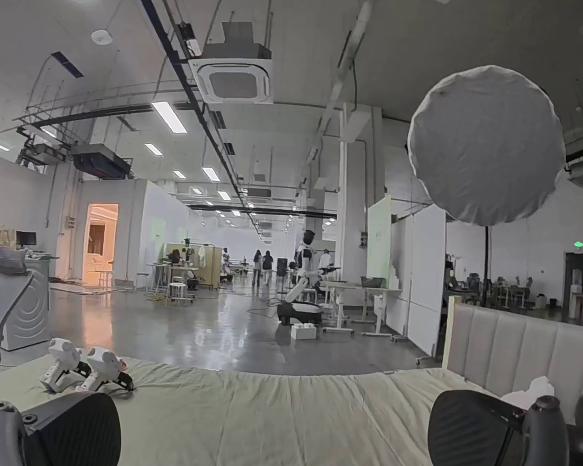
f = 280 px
Prompt: Work out how far pixel (173, 110) is from pixel (90, 241). Measure in m.
Response: 4.63 metres

Prompt: From where this photo was taken, how far away is pixel (433, 376) in m?
Response: 1.12 metres

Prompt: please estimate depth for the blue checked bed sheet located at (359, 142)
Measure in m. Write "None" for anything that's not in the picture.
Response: None

